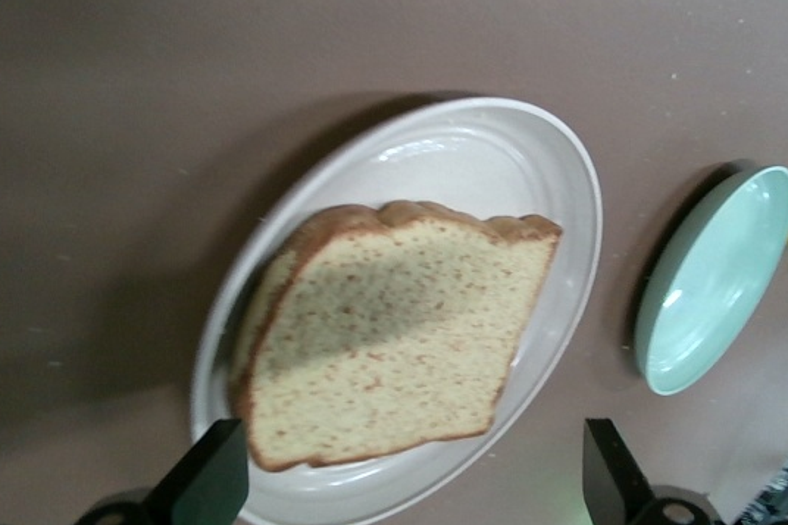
With respect to the gripper, is the blue plate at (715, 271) located on the left or on the right? Tell me briefly.
Right, as far as I can tell.
How far are the gripper fingertips from the bread slice? I need it in inches. A rough figure will do. Tell me briefly.
3 inches.
Suppose you drive the end effector forward by 5 inches. Would you still come up short of the blue plate? Write 1 for yes and 0 for no.
1
